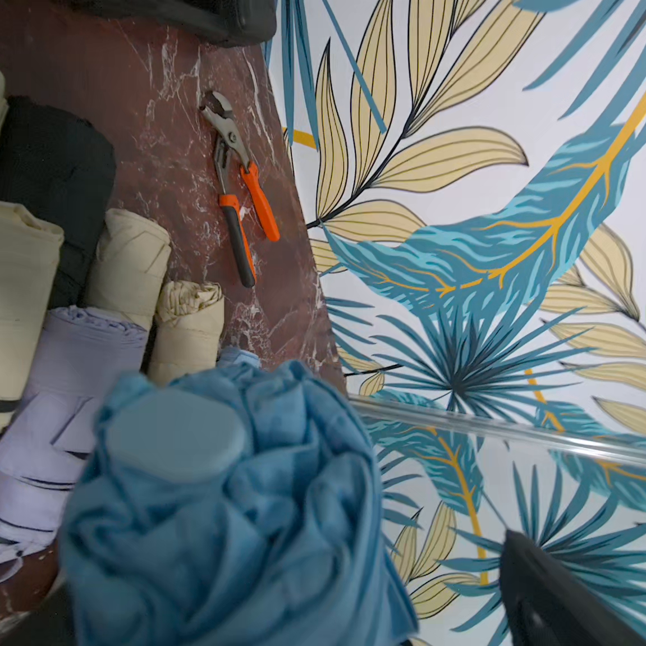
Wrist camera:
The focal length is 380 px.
Question: What move do the gripper fingers need, in their own frame, to reach the pliers at pixel <223, 120>? Tell me briefly.
Answer: 10.3 cm left, 9.8 cm up and 40.7 cm forward, gripper frame.

